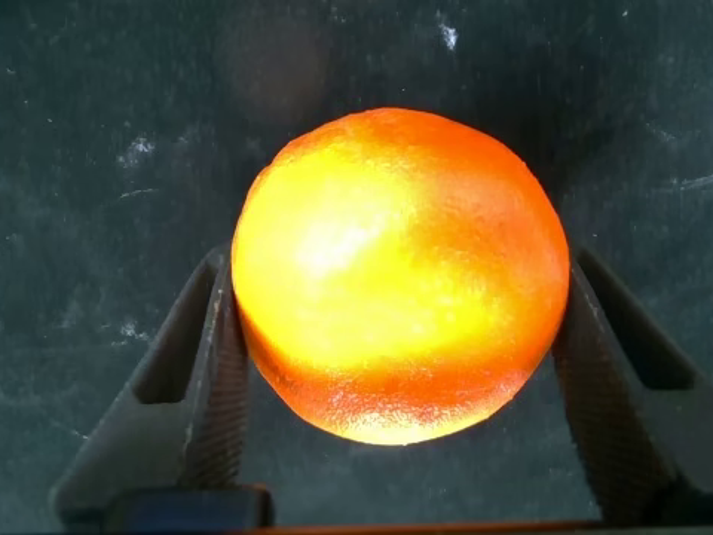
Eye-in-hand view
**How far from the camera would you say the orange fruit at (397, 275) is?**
It's 8.1 cm away.

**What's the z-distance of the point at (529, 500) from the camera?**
Close to 19.2 cm.

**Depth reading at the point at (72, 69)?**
Depth: 11.0 cm.

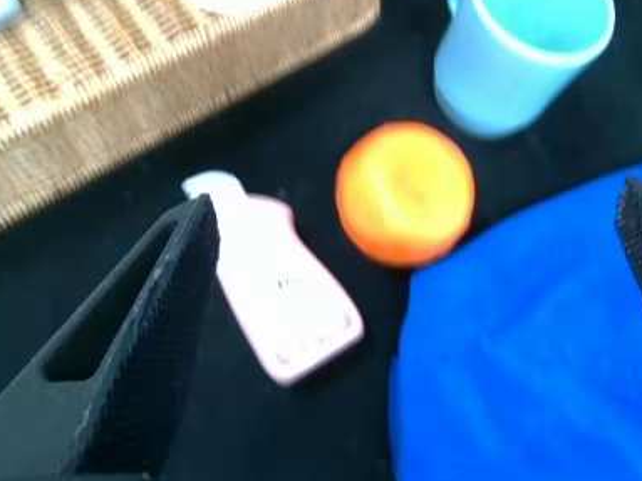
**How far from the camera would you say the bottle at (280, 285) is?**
It's 26.9 cm away.

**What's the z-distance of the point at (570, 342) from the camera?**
Close to 26.4 cm.

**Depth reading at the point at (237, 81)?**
Depth: 31.4 cm.

